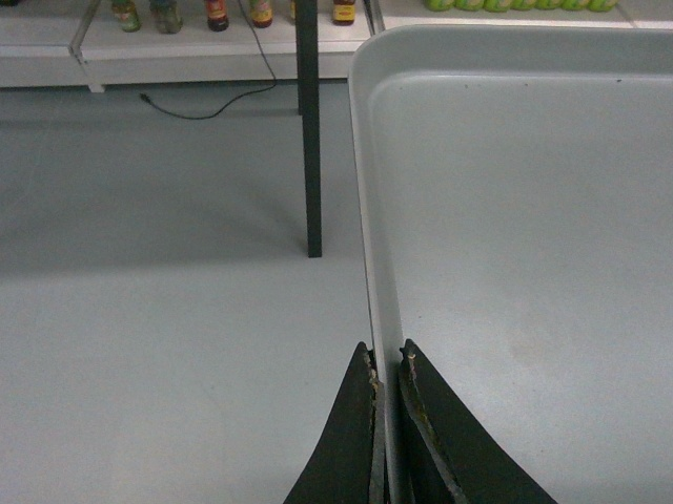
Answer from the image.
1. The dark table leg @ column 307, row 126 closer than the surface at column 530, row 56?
No.
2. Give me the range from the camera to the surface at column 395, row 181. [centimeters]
14.3 cm.
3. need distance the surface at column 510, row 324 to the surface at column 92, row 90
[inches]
66.5 in.
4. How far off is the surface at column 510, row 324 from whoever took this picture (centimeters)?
11.3 cm.
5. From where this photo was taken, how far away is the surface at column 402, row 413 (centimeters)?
8.6 cm.
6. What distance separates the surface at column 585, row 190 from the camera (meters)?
0.143 m.
